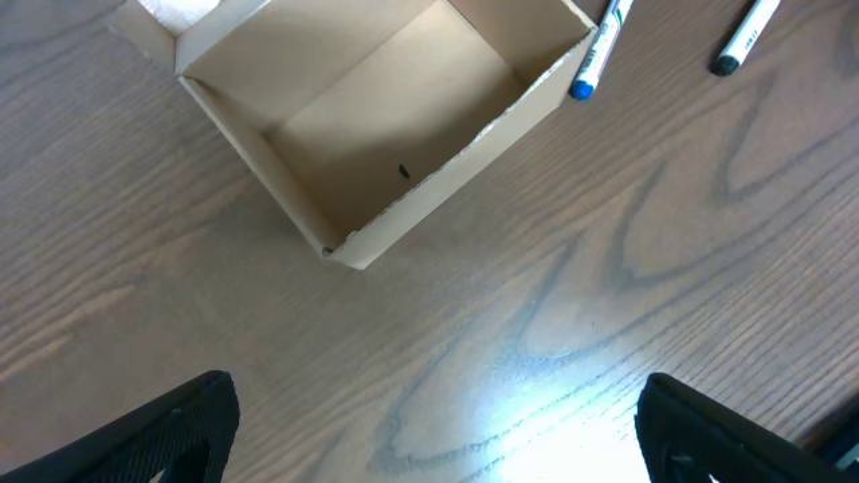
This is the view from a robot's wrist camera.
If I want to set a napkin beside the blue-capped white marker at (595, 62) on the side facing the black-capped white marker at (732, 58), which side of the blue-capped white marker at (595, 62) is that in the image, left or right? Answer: Right.
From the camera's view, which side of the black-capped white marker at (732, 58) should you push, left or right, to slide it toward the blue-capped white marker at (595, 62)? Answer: Right.
